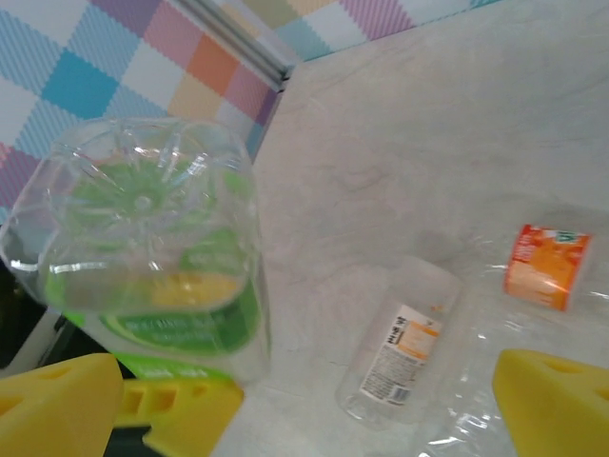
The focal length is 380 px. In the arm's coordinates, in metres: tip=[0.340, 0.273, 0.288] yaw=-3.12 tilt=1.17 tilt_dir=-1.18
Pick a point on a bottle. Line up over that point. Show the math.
Bottle: at (396, 347)
Where the gripper would land: (552, 432)
Error right in the image: about -0.087 m
Error up in the image: about 0.066 m
Image right, in the arm's axes = (cos(yaw), sin(yaw)) = (cos(-3.12), sin(-3.12)) = (-1.000, -0.022)
Image up, in the arm's axes = (-sin(yaw), cos(yaw)) = (0.022, -1.000)
Move = error right * image right + error up * image up = -0.087 * (-1.000, -0.022) + 0.066 * (0.022, -1.000) = (0.088, -0.064) m
Goal = tip + move = (0.340, 0.273) + (0.088, -0.064) = (0.428, 0.209) m
Distance to move = sqrt(0.088^2 + (-0.064)^2) = 0.109 m
Lined up to begin with (within 0.02 m)? 0.109 >= 0.02, so no
